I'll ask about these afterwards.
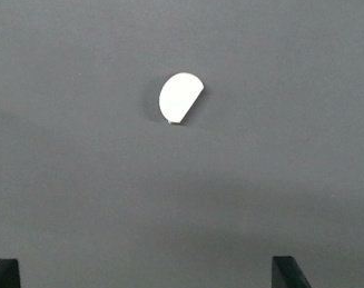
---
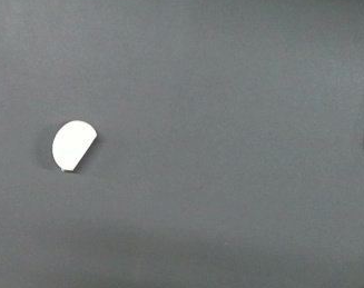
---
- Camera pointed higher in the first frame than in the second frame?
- No.
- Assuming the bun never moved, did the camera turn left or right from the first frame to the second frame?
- Right.
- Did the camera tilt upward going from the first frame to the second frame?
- Yes.
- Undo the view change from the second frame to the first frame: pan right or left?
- Right.
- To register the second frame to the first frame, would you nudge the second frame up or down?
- Up.
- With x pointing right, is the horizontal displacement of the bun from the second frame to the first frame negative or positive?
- Positive.
